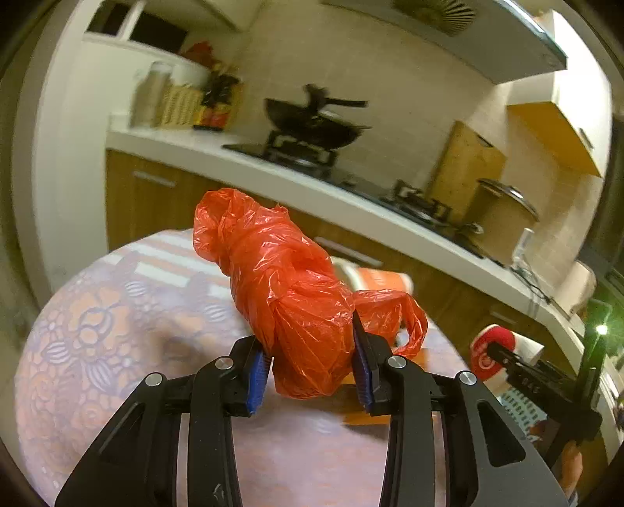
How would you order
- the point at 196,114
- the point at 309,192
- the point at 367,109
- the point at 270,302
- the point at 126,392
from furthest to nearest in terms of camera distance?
the point at 367,109
the point at 196,114
the point at 309,192
the point at 126,392
the point at 270,302

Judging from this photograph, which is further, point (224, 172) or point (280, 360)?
point (224, 172)

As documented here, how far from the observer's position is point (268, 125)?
88.9cm

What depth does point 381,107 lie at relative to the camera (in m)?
0.809

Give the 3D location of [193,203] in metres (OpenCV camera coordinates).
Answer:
(-0.262, -0.122, 0.475)

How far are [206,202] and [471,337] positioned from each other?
0.721m

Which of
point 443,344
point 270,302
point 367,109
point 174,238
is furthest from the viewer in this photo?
point 367,109

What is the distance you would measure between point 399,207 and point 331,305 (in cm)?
54.1

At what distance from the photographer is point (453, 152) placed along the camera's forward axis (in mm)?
809

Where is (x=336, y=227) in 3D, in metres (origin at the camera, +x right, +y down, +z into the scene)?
(0.048, -0.060, 0.464)

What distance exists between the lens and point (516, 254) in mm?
569

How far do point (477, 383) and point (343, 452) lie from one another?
0.165 m

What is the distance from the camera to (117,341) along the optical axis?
157 mm

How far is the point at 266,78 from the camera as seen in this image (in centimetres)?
79.2

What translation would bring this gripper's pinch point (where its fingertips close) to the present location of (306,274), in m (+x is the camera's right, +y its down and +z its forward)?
(-0.002, -0.027, -0.020)

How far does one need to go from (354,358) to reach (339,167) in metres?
0.957

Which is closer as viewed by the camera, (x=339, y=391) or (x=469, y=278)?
(x=339, y=391)

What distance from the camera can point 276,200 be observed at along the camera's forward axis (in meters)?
0.444

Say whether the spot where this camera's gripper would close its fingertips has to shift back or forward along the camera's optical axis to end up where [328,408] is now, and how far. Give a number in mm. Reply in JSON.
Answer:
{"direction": "forward", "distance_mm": 66}

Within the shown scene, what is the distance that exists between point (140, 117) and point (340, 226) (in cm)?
60.8

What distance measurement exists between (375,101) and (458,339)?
0.915m

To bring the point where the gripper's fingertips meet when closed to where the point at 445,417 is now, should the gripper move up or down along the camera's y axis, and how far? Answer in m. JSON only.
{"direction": "down", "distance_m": 0.021}

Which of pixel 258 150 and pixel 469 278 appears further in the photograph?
pixel 258 150

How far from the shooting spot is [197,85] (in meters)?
0.604

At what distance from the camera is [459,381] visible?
0.063 m

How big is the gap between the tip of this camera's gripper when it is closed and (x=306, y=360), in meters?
0.041

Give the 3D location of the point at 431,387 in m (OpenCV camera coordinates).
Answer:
(0.040, 0.043, 0.065)
